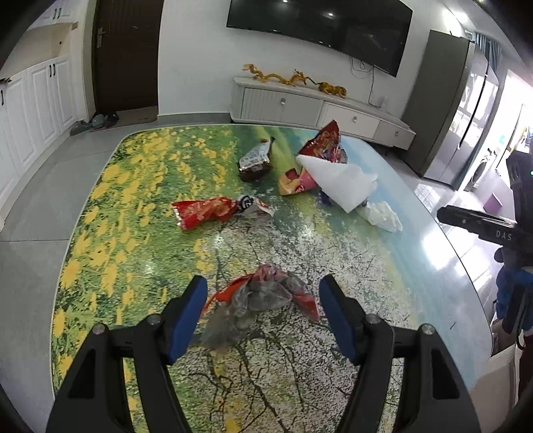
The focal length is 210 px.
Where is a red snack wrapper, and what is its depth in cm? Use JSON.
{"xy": [207, 212], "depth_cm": 19.6}
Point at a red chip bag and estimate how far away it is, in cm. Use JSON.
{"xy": [324, 143], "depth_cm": 29.3}
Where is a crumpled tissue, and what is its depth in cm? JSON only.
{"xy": [382, 215], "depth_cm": 22.0}
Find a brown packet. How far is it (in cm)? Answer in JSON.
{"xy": [255, 160], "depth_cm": 24.9}
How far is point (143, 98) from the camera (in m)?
1.590
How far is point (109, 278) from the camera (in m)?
0.146
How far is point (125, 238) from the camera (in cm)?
17.8
